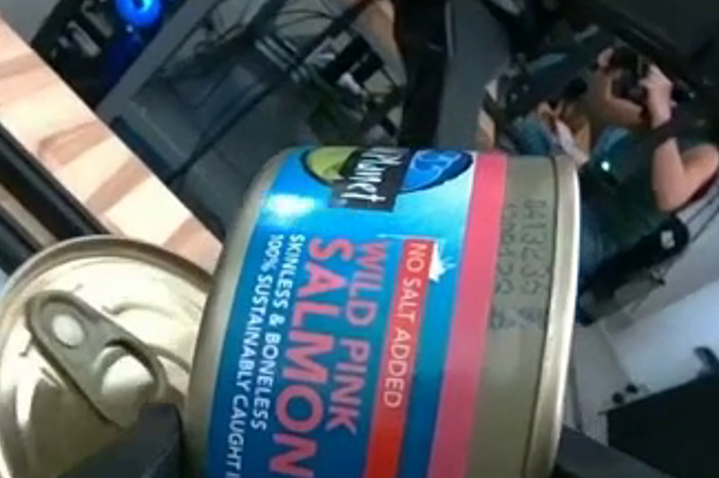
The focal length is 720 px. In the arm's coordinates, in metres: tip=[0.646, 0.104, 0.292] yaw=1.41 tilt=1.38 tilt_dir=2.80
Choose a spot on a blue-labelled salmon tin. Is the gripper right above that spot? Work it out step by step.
Blue-labelled salmon tin: pixel (383, 381)
Spot straight below the gripper: (334, 437)
Offset right in the image ≈ -0.013 m, ignoring height (the point only appears right of the landing spot because of the viewpoint)
Offset up in the image ≈ -0.015 m, ignoring height (the point only appears above the landing spot because of the viewpoint)
Image right, in the arm's axes = (cos(yaw), sin(yaw)) = (cos(1.41), sin(1.41)) = (0.160, 0.987)
Image up, in the arm's axes = (-sin(yaw), cos(yaw)) = (-0.987, 0.160)
Move = offset right × image right + offset up × image up = -0.013 × (0.160, 0.987) + (-0.015) × (-0.987, 0.160) = (0.013, -0.015) m
Target = tip + move = (0.646, 0.104) + (0.013, -0.015) = (0.659, 0.089) m
Distance to move = √(0.013² + (-0.015)²) = 0.01985 m
Lined up (within 0.02 m)? 0.01985 < 0.02, so yes
